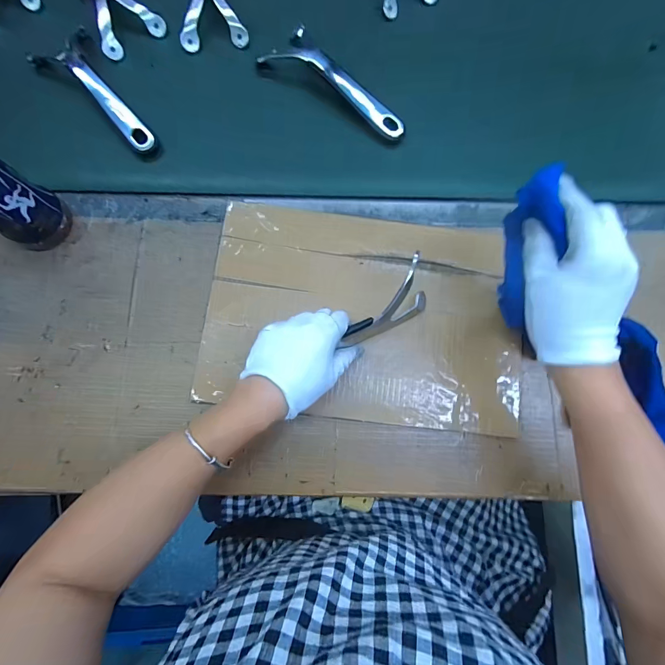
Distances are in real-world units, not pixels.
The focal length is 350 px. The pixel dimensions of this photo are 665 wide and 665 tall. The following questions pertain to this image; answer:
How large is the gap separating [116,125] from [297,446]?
1.475 ft

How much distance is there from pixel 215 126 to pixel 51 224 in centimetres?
23.2

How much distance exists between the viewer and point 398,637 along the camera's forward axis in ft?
0.641

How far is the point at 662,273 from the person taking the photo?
428 millimetres

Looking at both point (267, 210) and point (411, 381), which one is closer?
point (411, 381)

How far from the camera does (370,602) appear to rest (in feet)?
0.766

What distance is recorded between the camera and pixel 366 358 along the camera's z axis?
0.399m

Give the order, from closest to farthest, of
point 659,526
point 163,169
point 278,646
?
point 278,646
point 659,526
point 163,169

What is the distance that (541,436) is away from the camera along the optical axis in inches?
15.31

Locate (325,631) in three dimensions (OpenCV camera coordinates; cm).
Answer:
(-0.4, 17.9, 20.9)

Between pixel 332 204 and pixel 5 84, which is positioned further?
pixel 5 84

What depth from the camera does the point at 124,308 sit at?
409 millimetres

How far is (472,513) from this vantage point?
1.374ft

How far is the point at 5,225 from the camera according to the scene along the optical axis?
377 mm

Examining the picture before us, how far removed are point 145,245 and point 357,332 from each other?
0.281 m

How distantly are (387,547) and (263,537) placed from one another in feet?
0.683

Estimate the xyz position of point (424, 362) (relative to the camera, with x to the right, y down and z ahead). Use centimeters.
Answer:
(10.6, 3.5, 40.5)

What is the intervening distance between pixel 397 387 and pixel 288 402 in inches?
5.31

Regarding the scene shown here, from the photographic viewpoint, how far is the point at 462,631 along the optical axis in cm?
20.5

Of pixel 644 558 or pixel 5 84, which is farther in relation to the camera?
pixel 5 84

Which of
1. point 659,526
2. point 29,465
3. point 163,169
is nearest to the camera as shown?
point 659,526

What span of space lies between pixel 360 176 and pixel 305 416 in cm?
33.6

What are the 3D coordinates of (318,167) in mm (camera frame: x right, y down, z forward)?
(-19, -231, 491)
